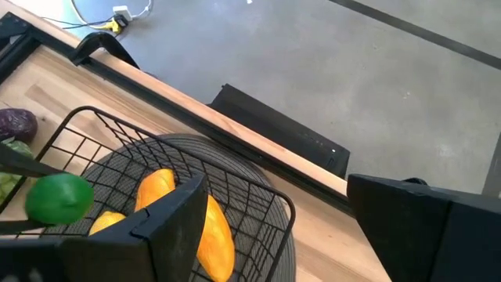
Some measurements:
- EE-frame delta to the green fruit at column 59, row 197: left by 20 cm, down by 8 cm and forward by 12 cm
